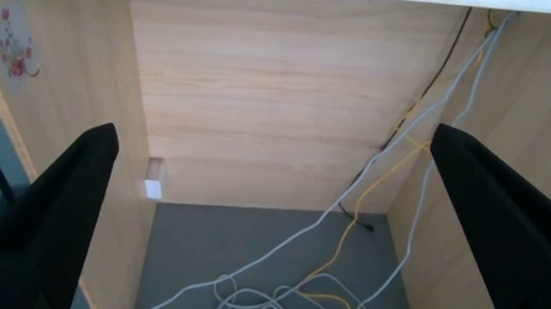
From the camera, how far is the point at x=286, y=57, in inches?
Somewhere near 37.2 inches.
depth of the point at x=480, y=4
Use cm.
30.9 centimeters from the camera.
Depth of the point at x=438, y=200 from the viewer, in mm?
That's 1071 millimeters.
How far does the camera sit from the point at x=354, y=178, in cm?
About 125.0 centimeters from the camera.
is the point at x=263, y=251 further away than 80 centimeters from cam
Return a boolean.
True
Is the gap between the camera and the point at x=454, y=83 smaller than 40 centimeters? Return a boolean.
False
